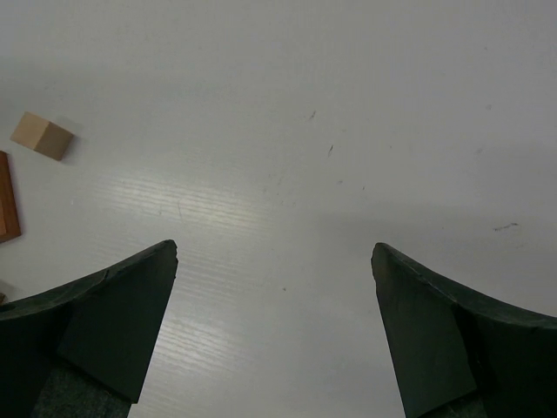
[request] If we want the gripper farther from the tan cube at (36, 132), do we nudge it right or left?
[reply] right
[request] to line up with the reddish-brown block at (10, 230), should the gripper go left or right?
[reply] left
